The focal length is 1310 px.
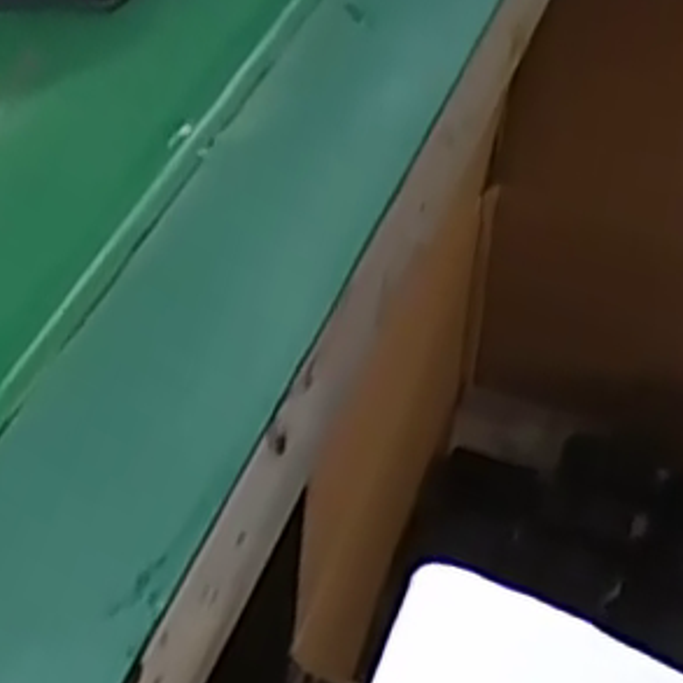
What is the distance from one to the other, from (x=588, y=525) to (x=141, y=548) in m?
0.716

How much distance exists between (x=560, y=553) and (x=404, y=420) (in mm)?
186

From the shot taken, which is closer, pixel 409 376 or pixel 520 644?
pixel 520 644

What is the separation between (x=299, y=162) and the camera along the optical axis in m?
0.360

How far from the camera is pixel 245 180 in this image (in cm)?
35.1

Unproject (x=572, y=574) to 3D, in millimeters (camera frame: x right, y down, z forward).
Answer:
(172, 174, 979)

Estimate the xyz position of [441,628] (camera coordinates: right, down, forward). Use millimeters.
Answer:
(23, 64, 297)

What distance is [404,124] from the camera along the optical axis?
0.374 metres

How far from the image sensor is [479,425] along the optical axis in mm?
1016

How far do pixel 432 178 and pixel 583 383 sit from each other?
58.4 centimetres

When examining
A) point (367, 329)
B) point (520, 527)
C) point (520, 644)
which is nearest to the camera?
point (520, 644)

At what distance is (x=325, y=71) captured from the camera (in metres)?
0.380

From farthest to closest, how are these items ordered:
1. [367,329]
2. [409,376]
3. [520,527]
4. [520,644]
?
[520,527]
[409,376]
[367,329]
[520,644]

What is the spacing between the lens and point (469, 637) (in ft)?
0.974

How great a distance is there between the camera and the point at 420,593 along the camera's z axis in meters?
0.298

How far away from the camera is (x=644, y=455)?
3.097 feet

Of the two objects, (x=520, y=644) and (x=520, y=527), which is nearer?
(x=520, y=644)

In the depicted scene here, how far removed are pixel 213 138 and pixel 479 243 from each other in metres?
0.519

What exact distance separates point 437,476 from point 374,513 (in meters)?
0.087

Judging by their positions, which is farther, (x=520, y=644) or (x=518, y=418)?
(x=518, y=418)

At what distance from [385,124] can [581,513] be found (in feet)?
2.117

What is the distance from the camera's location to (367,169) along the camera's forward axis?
36.5 cm

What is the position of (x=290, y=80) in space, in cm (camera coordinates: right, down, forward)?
(-1.5, -7.5, 37.7)
